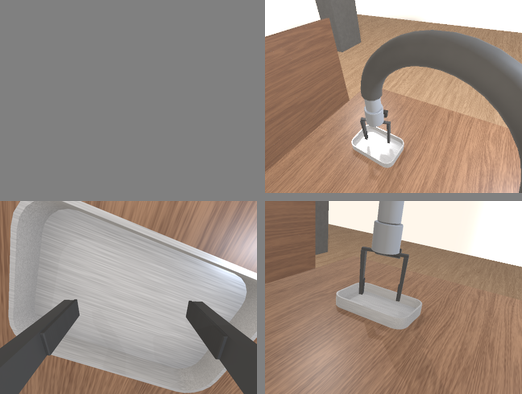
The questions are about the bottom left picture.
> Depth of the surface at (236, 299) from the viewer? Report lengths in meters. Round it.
That's 0.12 m.
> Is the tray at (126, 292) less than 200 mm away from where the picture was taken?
yes
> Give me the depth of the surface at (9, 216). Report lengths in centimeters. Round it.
10 cm, roughly.
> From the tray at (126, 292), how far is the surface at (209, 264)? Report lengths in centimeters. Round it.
They're about 7 cm apart.
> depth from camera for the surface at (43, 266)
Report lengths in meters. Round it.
Maybe 0.11 m.
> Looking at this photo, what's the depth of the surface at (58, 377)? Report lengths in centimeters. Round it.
I'd say 17 cm.
